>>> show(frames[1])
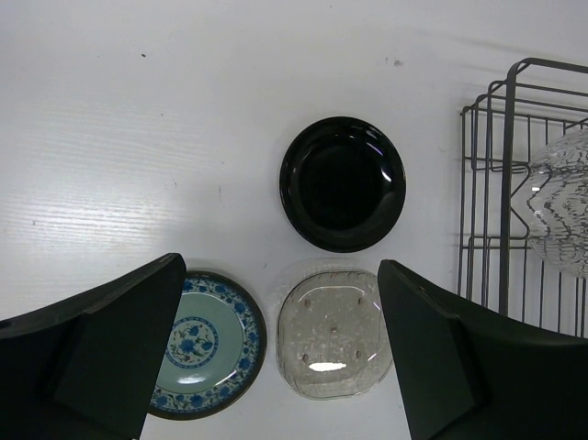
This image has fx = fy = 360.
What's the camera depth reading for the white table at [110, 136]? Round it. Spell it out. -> fourteen inches
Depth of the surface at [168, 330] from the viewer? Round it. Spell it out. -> five inches
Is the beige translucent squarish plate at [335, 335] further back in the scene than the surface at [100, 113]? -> yes
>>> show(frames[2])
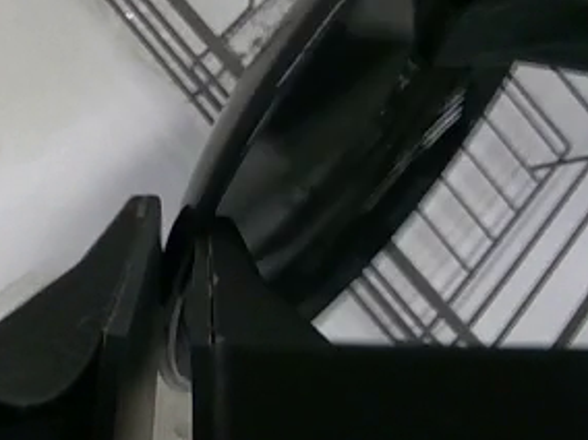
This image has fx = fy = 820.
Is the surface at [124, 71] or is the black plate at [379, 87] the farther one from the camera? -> the surface at [124, 71]
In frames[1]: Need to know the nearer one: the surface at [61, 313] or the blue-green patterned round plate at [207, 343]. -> the surface at [61, 313]
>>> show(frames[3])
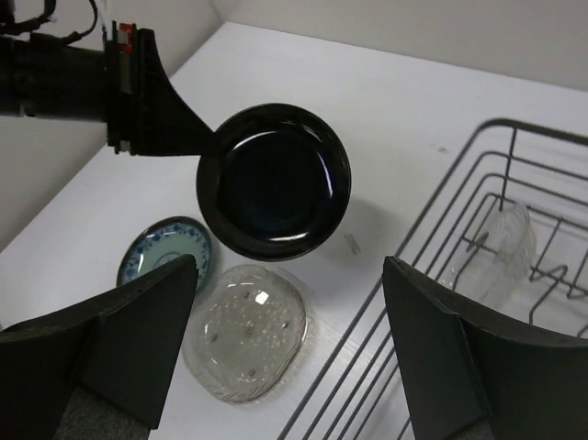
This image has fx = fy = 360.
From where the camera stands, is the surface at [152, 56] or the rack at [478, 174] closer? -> the surface at [152, 56]
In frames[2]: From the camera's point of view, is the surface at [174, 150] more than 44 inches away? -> no
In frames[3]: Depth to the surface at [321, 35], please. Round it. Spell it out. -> twenty-five inches
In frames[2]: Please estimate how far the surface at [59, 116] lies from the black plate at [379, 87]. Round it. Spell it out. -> eleven inches
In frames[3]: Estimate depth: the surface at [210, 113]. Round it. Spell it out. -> twenty-five inches
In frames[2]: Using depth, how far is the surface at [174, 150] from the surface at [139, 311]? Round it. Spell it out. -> fifteen inches
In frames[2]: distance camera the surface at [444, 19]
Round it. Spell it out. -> eight inches
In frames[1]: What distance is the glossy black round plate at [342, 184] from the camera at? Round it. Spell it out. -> sixteen inches
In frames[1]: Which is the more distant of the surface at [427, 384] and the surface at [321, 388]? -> the surface at [321, 388]
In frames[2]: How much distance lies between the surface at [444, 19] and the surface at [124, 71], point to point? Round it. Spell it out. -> eleven inches
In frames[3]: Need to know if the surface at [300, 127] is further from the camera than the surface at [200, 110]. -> no
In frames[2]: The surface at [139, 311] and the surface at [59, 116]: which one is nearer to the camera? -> the surface at [139, 311]
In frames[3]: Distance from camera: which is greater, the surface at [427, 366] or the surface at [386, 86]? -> the surface at [386, 86]
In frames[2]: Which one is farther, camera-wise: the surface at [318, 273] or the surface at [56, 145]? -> the surface at [56, 145]
